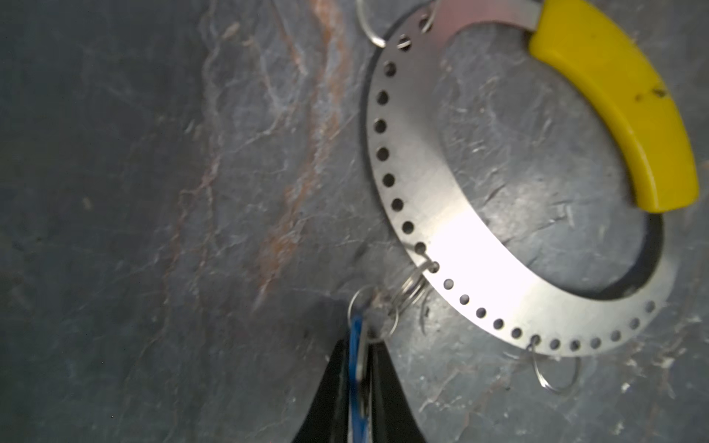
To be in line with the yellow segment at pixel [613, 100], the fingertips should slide 8.4 centimetres to the right.
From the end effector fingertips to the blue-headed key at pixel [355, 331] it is 1.0 centimetres.
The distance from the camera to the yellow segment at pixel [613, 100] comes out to 8.1 centimetres.
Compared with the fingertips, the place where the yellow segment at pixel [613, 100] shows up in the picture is higher.
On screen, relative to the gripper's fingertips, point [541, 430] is lower.
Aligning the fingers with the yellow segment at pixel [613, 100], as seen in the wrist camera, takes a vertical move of 8.2 centimetres up.
